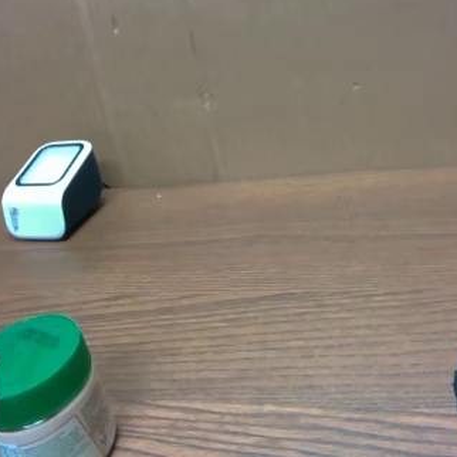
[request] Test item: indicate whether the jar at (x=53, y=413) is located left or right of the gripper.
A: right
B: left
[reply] B
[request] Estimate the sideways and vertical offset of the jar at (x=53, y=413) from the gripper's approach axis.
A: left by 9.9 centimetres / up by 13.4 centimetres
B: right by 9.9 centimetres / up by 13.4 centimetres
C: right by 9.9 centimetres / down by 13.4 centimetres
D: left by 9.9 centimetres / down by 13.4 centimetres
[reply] D
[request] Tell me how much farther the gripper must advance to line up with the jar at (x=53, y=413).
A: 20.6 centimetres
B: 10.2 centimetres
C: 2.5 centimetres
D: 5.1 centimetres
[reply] B
